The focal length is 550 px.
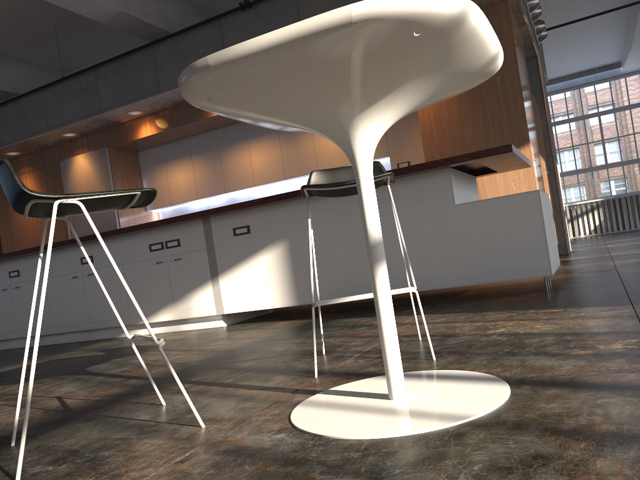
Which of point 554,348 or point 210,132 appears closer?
point 554,348

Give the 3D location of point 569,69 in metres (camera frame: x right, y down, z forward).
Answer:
(5.33, -4.30, 13.05)

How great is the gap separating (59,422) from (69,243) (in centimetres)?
352

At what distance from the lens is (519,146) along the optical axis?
18.1 feet

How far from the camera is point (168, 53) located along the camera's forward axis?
21.8 ft

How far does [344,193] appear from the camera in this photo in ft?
7.48

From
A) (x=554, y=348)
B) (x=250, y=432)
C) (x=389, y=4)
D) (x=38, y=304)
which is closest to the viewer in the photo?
(x=389, y=4)

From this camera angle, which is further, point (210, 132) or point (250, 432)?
point (210, 132)

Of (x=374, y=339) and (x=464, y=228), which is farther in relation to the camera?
(x=464, y=228)

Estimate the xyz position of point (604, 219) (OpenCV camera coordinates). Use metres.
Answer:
(6.29, -0.80, 13.34)

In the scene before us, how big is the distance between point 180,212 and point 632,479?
8017 millimetres

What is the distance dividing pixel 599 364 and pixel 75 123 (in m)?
7.43

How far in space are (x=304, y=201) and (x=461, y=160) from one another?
4.07 ft

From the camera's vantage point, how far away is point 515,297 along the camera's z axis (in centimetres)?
355

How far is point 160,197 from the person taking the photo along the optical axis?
8.15 m

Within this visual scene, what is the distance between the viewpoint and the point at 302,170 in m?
7.16

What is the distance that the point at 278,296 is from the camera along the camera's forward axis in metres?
4.32

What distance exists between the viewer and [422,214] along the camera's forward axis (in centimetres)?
381

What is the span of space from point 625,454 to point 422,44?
94 centimetres

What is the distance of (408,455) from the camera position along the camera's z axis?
1153 millimetres

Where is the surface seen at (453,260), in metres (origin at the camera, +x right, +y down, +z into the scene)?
(0.74, 0.06, 3.74)

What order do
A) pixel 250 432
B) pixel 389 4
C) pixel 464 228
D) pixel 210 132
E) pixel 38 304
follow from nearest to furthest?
pixel 389 4 < pixel 250 432 < pixel 464 228 < pixel 38 304 < pixel 210 132

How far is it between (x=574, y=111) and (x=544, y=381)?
45.4 feet
